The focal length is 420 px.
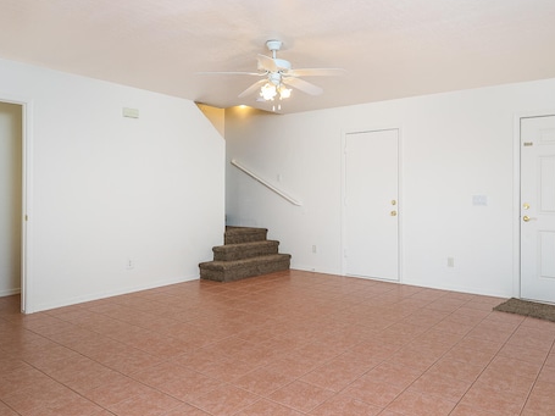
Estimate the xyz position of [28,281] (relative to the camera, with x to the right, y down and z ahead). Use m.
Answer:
(-2.56, 0.75, 4.60)

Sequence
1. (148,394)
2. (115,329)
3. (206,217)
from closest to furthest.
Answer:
(148,394) → (115,329) → (206,217)

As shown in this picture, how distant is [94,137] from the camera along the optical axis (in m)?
5.10

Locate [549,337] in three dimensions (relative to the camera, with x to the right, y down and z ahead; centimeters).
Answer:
(238, 113, 359)

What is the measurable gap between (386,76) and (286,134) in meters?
2.70

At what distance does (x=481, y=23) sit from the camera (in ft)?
10.0

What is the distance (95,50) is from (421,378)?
3.87 meters

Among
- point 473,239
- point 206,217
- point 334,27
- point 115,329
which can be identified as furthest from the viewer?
point 206,217

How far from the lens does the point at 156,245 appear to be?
581 centimetres

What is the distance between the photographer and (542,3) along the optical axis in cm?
269

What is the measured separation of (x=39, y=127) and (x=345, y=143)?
3924mm

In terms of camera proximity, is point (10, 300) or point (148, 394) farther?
point (10, 300)

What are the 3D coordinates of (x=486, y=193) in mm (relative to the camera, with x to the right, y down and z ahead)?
(2567, -181, 5036)

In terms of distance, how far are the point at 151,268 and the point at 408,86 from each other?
403 centimetres

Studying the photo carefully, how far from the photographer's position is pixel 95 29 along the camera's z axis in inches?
135

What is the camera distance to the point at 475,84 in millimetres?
4859

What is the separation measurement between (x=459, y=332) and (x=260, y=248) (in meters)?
3.69

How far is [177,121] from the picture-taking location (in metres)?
5.98

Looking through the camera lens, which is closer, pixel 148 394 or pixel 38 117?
pixel 148 394

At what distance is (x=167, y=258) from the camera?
19.5 ft

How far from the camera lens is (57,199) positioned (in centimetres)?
479

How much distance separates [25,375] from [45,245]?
1.98 m

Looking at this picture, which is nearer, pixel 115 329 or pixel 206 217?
pixel 115 329
